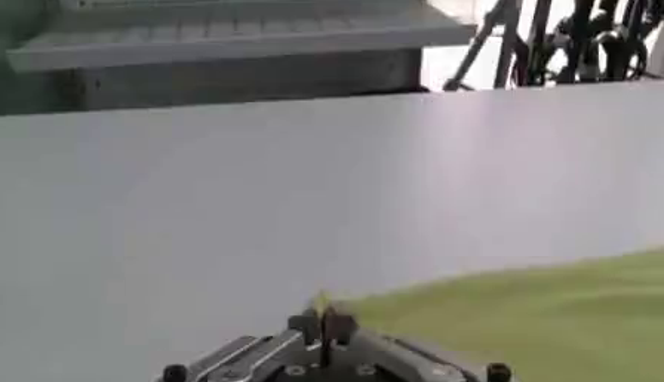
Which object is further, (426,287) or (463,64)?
(463,64)

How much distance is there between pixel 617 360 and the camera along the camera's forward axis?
211 mm

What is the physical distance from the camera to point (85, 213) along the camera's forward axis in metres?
0.295

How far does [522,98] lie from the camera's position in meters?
0.482

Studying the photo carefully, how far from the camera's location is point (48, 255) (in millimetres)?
259

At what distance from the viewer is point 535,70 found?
3.918ft

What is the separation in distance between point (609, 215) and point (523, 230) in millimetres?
59

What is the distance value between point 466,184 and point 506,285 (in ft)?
0.340

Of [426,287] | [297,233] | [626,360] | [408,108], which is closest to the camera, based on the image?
[626,360]

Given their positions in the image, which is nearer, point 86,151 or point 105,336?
point 105,336

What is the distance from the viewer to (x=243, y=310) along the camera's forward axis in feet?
0.754

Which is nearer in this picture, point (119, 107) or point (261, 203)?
point (261, 203)

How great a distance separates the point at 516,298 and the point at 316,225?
4.50 inches

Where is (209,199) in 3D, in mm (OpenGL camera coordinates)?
(-80, -5, -315)

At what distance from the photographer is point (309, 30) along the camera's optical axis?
38.68 inches

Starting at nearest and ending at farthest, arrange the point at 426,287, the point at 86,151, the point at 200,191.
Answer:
the point at 426,287, the point at 200,191, the point at 86,151

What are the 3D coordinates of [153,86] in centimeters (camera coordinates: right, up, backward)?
(-46.0, 26.8, -122.8)

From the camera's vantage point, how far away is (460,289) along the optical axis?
246mm

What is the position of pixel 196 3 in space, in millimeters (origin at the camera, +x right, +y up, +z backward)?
(-330, 453, -1168)

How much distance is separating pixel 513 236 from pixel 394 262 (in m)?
0.075

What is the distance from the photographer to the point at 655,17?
140.2 cm

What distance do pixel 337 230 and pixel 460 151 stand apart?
0.467 feet
